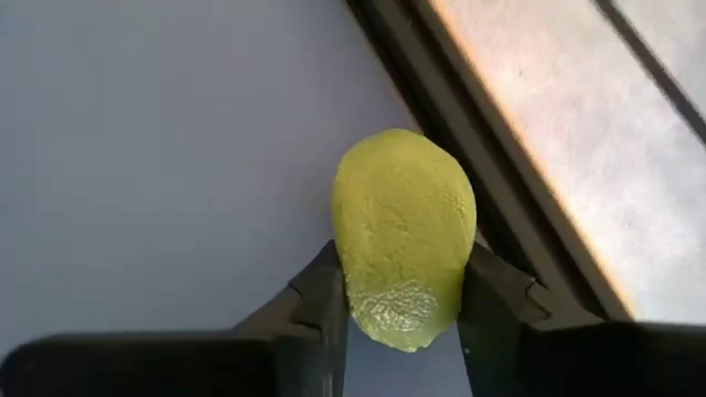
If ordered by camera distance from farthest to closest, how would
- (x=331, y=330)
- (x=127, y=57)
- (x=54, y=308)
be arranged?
1. (x=127, y=57)
2. (x=54, y=308)
3. (x=331, y=330)

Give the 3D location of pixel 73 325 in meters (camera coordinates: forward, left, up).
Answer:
(0.108, 0.085, -0.039)

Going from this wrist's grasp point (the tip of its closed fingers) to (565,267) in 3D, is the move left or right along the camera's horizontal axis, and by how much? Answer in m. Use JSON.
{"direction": "right", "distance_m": 0.056}

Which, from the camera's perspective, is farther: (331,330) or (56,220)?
(56,220)

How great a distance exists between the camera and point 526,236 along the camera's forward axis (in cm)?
11.3

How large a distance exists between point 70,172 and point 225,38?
0.237 ft

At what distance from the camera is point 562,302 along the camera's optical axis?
0.07 meters

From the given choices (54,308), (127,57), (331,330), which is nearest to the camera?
(331,330)

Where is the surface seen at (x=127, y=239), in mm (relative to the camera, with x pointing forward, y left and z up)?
(116, 73, -13)

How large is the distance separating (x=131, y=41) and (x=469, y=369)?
0.506ft

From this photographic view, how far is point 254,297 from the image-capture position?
0.12 meters

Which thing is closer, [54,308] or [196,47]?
[54,308]

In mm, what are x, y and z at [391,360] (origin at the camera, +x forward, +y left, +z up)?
(115, -12, -52)

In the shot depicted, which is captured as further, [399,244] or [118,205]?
[118,205]

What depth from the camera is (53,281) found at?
111 mm

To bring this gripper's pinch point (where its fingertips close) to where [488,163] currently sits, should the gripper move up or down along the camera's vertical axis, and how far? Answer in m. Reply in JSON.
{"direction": "up", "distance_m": 0.030}

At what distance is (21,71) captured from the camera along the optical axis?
12.5cm

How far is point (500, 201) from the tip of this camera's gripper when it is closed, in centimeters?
4.2

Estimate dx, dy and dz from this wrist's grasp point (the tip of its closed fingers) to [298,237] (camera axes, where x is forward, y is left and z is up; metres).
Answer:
(0.012, 0.029, 0.005)

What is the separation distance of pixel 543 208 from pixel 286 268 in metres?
0.09

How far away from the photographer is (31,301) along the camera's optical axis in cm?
10.9

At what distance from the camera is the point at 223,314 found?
0.372 feet

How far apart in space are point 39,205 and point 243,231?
66 mm

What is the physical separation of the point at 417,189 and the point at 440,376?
6.7 cm

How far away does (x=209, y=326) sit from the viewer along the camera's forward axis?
0.368 feet

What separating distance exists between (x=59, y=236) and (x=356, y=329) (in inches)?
3.95

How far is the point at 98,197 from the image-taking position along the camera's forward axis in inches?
4.64
